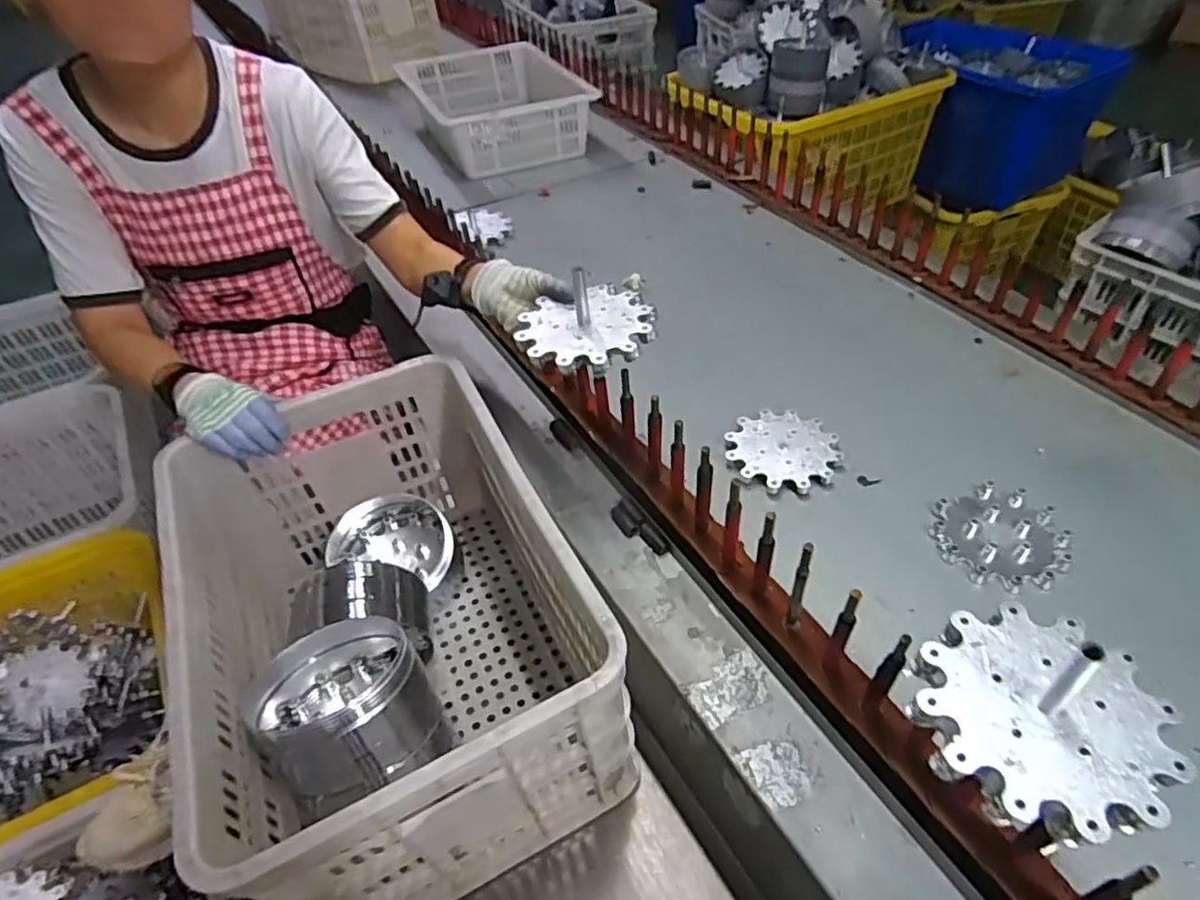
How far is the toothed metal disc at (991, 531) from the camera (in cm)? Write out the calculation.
Edges: (928, 533), (1072, 534)
Physical size ≈ 16.3 cm
Size in the image = √((1072 - 928)² + (534 - 533)²) = 144 px
Focal length ≈ 670 px
Distance from the camera = focal length · physical size / size in the image = 670 · 16.3 / 144 = 75.8 cm
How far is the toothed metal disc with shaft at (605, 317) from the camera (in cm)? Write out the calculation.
Edges: (518, 346), (656, 311)
Physical size ≈ 15.2 cm
Size in the image = √((656 - 518)² + (346 - 311)²) = 142 px
Distance from the camera = focal length · physical size / size in the image = 670 · 15.2 / 142 = 71.7 cm
